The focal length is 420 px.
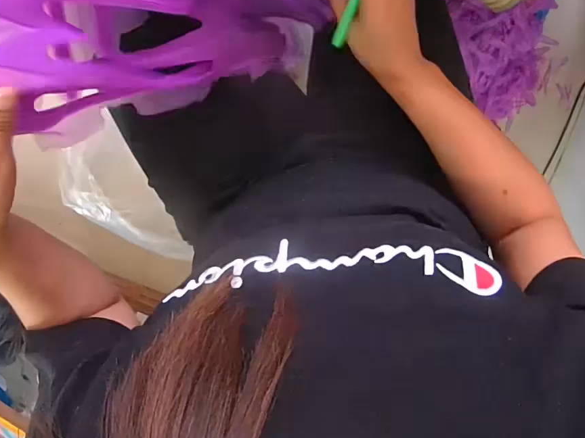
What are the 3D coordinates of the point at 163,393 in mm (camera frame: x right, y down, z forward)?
(-65, 91, 193)

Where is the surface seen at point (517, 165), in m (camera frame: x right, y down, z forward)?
(0.212, -0.046, 0.349)

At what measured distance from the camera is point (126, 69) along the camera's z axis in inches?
10.73

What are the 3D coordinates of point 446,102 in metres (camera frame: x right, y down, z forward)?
(0.140, -0.103, 0.347)

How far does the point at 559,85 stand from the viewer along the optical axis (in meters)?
0.896

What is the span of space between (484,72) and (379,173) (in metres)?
0.542

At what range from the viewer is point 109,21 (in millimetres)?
292

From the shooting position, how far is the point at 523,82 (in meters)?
0.870

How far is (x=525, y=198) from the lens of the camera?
353 millimetres

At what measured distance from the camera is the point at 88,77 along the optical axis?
0.819ft

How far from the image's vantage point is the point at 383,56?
1.107 feet

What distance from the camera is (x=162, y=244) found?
72.3 centimetres

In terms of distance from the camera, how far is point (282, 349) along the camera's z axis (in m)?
0.217
